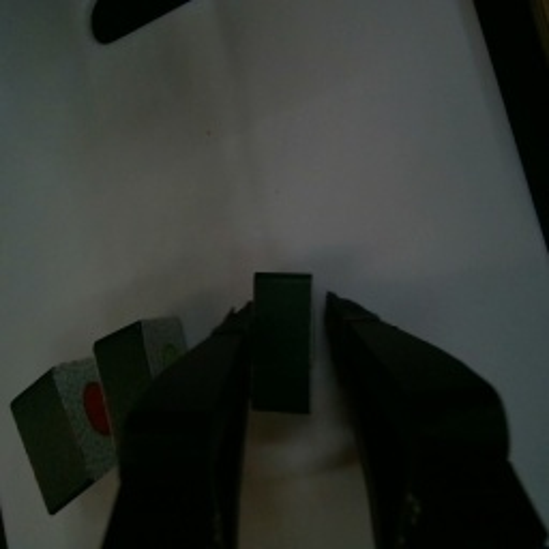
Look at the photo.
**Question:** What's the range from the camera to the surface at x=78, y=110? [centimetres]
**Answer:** In this image, the depth of the surface at x=78, y=110 is roughly 17.3cm.

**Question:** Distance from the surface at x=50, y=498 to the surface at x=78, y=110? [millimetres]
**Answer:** Straight-line distance, the surface at x=78, y=110 to the surface at x=50, y=498: 137mm.

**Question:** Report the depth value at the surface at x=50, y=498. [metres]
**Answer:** Relative to the camera, the surface at x=50, y=498 sits at a depth of 0.121m.

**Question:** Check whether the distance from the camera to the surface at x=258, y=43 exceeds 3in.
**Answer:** Yes.

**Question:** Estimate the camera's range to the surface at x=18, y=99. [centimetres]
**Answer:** In this image, the depth of the surface at x=18, y=99 is roughly 17.8cm.

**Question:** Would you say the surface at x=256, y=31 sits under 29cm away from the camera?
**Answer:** Yes.

